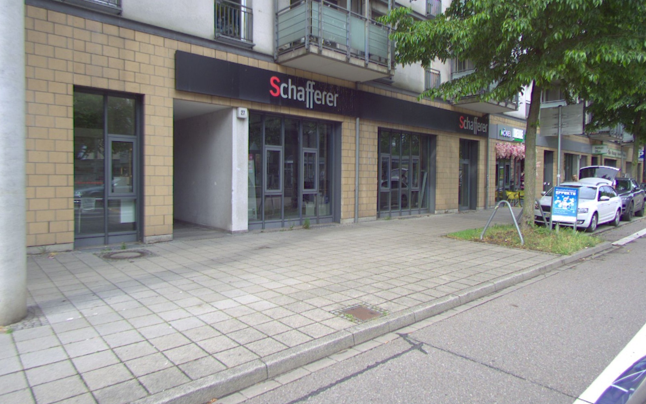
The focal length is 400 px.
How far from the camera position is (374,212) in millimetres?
13154

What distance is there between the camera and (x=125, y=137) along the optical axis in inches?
318

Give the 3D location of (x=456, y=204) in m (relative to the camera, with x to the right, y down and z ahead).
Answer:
(5.39, 0.07, 16.76)

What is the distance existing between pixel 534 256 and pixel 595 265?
106 cm

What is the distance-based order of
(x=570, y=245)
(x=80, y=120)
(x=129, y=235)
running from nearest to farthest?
1. (x=129, y=235)
2. (x=570, y=245)
3. (x=80, y=120)

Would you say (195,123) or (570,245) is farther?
(195,123)

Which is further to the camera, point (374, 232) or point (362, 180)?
point (362, 180)

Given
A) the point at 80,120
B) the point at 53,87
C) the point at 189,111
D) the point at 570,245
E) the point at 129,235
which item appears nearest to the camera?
the point at 53,87

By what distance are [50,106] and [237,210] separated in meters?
4.40

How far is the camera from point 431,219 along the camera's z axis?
13627mm

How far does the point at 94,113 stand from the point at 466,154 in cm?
1561

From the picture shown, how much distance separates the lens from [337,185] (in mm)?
12387

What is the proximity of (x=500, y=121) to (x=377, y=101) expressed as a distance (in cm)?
918

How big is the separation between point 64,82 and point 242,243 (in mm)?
4429

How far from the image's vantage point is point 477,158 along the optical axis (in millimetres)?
18180

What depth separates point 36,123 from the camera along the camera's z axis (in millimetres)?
6707

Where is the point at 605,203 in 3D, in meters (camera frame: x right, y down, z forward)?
(8.96, 0.04, 13.39)

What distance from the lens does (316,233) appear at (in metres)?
9.94

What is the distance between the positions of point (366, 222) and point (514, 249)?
4.61 metres

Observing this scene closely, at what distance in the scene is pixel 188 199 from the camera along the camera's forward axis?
11.4m

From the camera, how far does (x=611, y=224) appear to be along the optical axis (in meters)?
14.4

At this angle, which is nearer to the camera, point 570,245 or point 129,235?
point 129,235

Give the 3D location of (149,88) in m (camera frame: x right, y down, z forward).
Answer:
(-3.56, -2.24, 8.02)
